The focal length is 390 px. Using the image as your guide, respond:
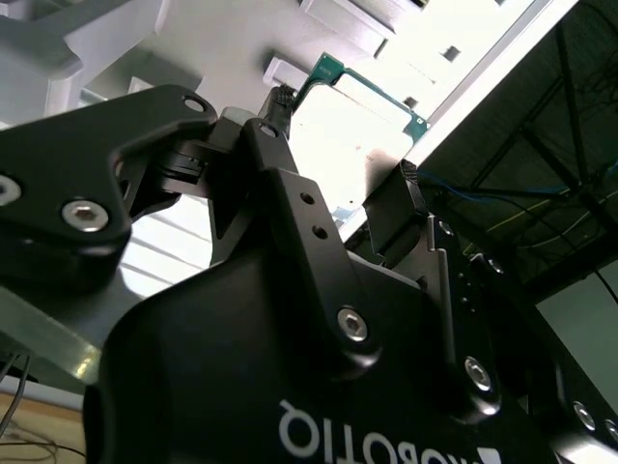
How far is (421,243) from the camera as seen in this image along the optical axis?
12.6 centimetres

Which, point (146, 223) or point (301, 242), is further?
point (146, 223)

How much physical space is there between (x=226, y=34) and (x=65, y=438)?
1114 millimetres

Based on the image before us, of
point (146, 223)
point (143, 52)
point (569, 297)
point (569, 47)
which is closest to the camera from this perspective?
point (143, 52)

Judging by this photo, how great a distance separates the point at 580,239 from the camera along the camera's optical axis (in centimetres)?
145.5

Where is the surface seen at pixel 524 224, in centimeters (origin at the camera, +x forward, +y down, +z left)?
(140.7, -2.2, -80.7)

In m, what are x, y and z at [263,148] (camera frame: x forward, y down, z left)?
(0.103, -0.022, 0.012)

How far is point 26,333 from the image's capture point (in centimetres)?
6.2

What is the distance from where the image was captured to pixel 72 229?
61mm

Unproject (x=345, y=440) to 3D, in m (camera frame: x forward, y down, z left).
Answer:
(0.061, 0.034, -0.006)

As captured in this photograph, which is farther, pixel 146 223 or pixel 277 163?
pixel 146 223

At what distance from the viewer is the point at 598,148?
1.200 metres

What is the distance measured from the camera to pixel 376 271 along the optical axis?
0.096 m

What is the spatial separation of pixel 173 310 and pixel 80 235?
0.062 feet

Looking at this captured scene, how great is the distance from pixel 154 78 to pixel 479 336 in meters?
0.246

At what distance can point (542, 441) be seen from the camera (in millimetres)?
83

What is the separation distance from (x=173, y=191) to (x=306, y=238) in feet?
0.177

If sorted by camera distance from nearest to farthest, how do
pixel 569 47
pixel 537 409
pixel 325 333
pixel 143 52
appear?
pixel 325 333 < pixel 537 409 < pixel 143 52 < pixel 569 47

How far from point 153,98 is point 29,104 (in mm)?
51

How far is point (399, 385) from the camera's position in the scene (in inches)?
2.92

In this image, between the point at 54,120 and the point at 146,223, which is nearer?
the point at 54,120

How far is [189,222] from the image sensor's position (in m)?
0.338

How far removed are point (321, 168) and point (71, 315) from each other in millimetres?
110
